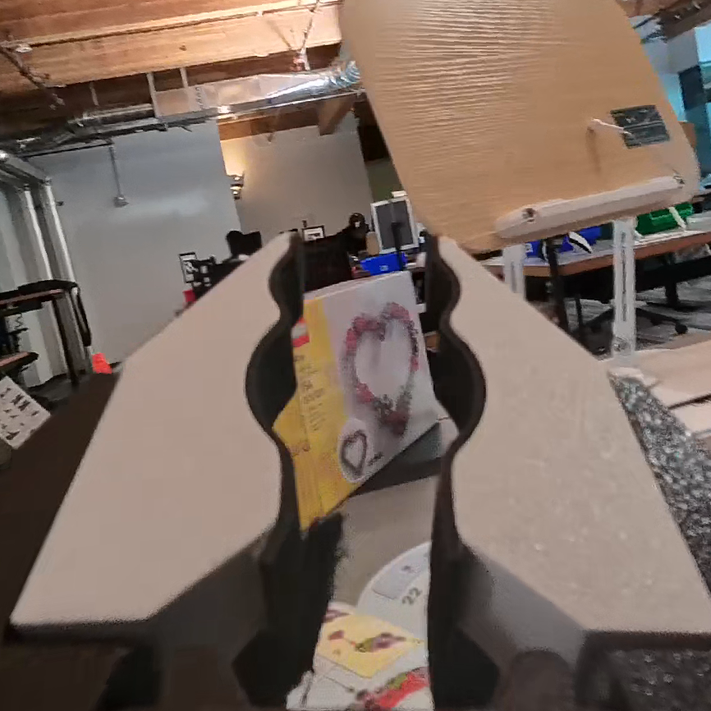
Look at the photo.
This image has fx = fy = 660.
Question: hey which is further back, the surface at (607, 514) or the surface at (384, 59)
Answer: the surface at (384, 59)

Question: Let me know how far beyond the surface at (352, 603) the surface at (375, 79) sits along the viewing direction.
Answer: approx. 14.4 cm

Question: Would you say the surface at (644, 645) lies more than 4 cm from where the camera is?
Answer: yes

